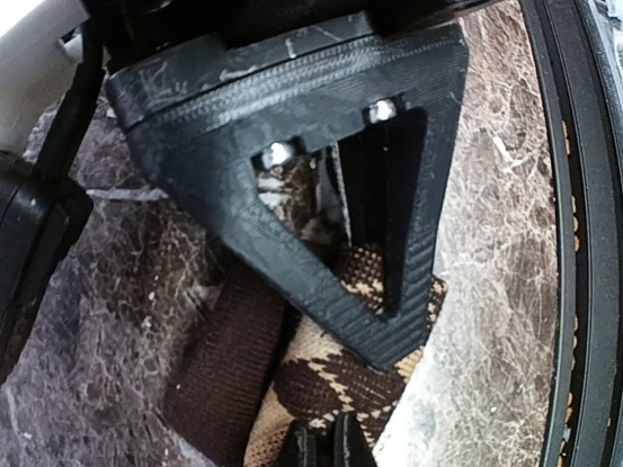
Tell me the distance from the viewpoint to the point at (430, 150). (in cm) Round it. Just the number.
7
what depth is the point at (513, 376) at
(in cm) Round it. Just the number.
12
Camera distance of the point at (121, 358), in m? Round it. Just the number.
0.11
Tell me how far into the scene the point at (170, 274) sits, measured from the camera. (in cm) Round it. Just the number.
12
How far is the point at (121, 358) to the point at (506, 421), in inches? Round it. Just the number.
5
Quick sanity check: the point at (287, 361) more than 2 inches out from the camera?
Yes.
